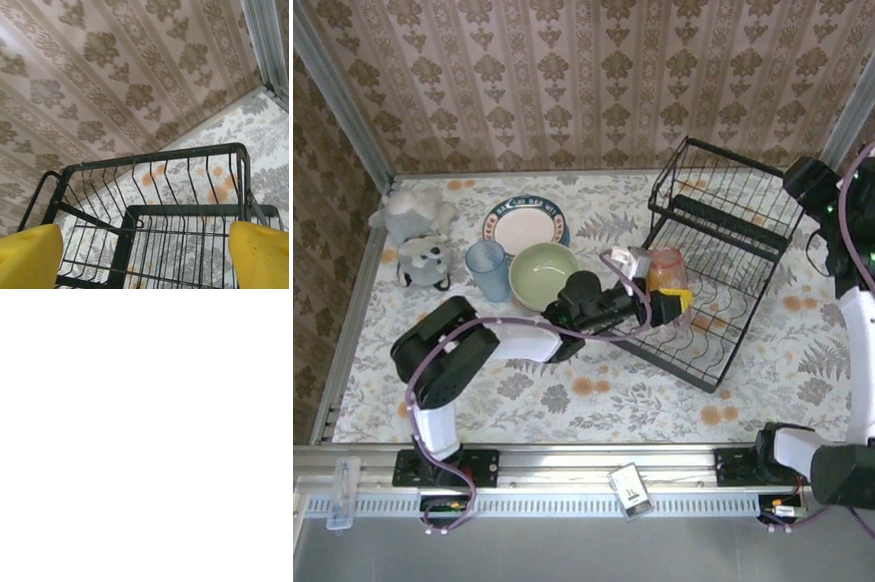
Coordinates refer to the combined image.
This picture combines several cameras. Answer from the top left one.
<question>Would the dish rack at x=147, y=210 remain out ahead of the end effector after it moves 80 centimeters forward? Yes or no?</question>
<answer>No.</answer>
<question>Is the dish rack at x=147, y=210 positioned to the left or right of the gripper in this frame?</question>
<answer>Confirmed: right.</answer>
